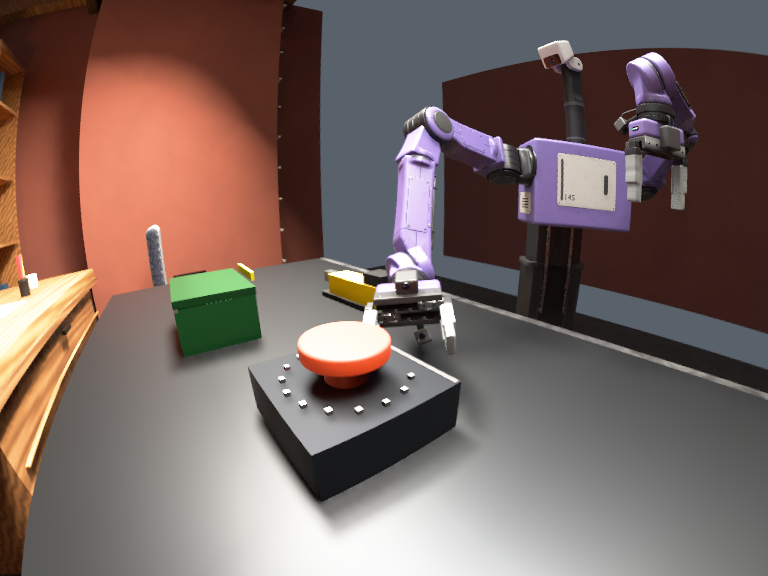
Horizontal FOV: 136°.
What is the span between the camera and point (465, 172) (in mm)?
5019

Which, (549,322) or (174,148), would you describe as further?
(174,148)

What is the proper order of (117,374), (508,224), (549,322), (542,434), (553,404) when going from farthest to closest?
1. (508,224)
2. (549,322)
3. (117,374)
4. (553,404)
5. (542,434)

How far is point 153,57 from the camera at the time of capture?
157.7cm

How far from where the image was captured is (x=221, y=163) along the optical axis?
7.183ft

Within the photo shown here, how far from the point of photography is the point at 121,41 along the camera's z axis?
135.4 cm

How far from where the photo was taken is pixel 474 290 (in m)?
3.621

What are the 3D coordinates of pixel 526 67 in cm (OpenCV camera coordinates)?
(208.1, -322.0, 364.0)

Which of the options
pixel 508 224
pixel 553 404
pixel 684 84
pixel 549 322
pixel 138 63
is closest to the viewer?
pixel 553 404

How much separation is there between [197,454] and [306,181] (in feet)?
10.130

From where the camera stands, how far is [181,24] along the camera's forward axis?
1604mm

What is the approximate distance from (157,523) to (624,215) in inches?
45.64

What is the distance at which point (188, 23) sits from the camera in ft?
5.366

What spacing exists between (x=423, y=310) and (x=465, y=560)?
32.1 cm

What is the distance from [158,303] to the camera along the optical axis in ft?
2.634

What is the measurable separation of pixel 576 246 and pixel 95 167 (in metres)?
2.909

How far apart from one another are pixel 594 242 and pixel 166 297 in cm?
440.2

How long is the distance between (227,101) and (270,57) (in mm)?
566

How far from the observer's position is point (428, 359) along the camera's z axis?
51.8 cm

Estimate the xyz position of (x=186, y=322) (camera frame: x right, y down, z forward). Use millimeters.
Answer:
(-351, 61, 499)

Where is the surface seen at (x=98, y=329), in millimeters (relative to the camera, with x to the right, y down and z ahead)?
(-730, 106, 596)

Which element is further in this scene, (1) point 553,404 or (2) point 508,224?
(2) point 508,224

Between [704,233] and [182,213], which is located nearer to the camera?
[182,213]
